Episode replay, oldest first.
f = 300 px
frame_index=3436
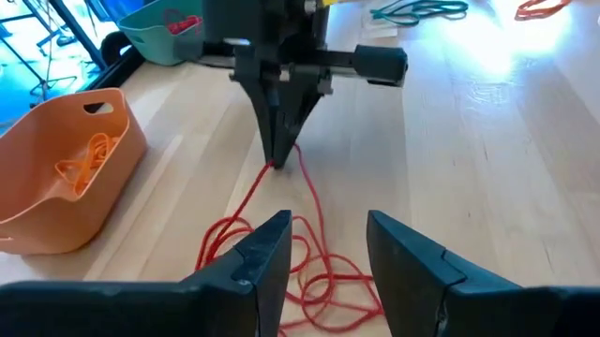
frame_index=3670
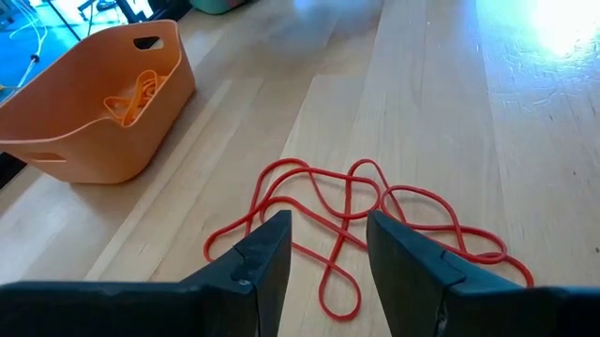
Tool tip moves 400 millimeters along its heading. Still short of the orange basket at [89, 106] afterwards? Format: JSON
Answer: {"answer": false}
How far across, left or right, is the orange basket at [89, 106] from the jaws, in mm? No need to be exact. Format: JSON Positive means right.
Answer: {"right_mm": -208}
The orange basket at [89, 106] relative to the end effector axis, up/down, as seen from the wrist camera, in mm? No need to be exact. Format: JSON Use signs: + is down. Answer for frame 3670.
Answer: {"down_mm": -16}
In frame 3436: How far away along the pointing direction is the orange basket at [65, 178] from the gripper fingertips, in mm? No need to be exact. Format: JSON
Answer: {"answer_mm": 173}
